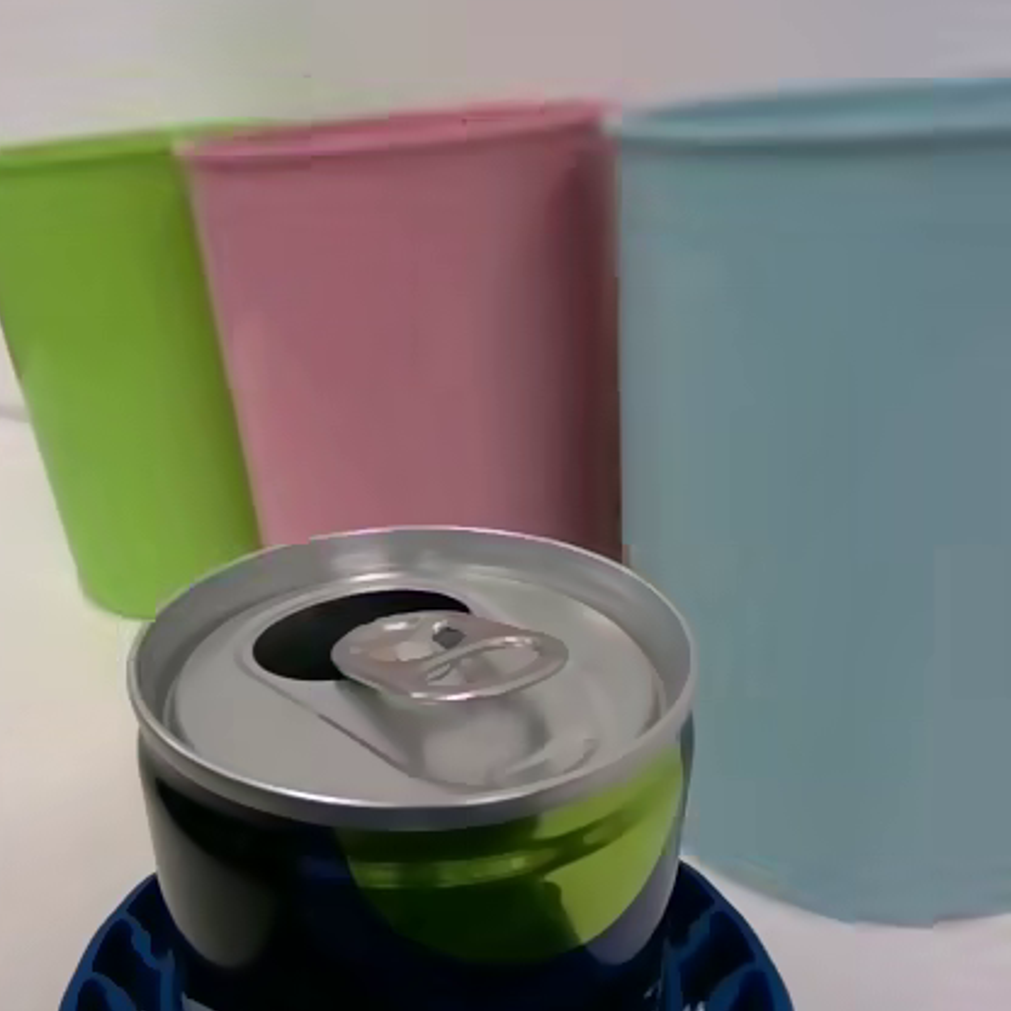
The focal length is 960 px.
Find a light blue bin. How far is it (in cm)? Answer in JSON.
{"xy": [817, 346], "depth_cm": 21.7}
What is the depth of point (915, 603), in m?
0.238
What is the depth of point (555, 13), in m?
0.388
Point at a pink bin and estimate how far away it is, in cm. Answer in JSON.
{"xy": [414, 314], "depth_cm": 30.7}
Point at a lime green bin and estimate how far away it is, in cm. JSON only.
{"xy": [98, 283], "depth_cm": 40.3}
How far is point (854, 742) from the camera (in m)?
0.262
